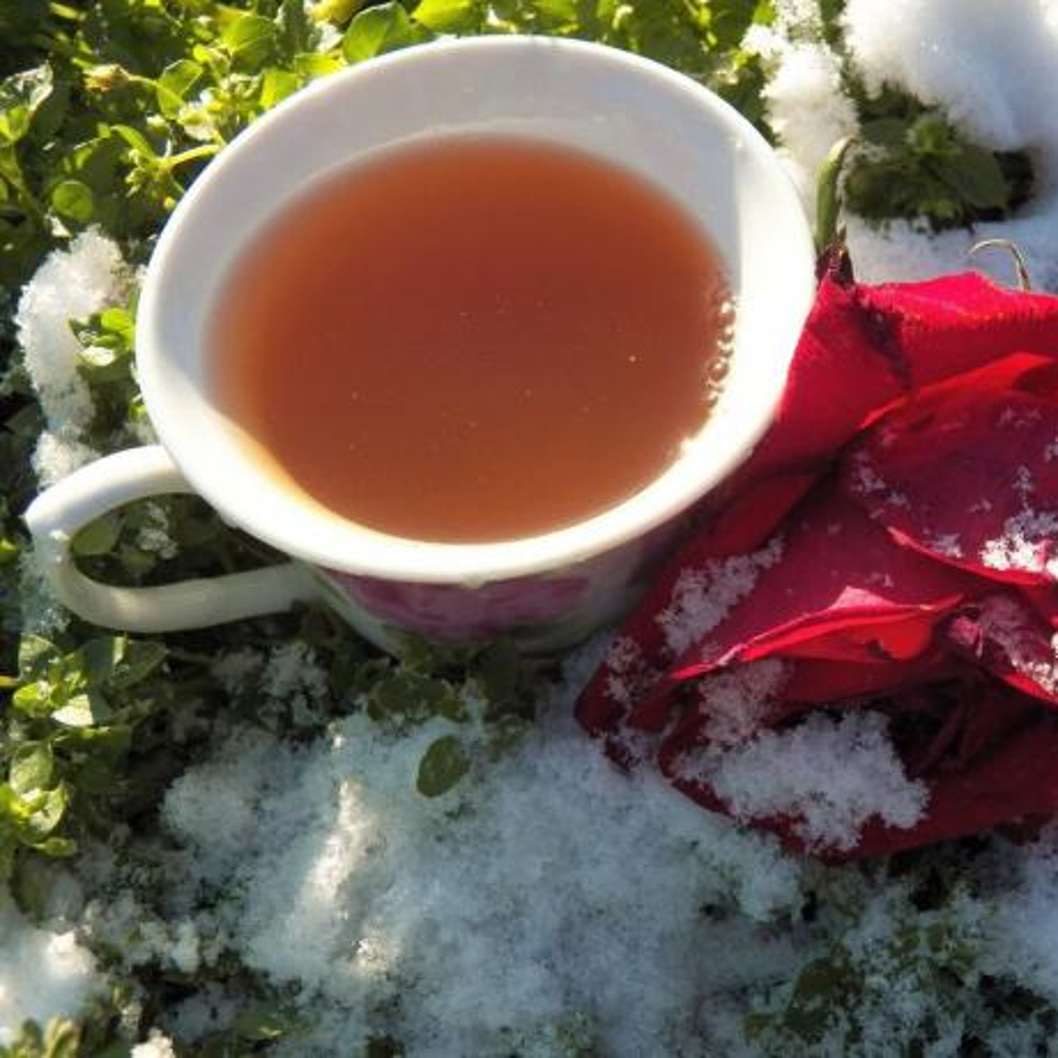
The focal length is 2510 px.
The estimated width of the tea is 6.8cm.
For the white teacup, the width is 10.7cm.
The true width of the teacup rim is 7.9cm.
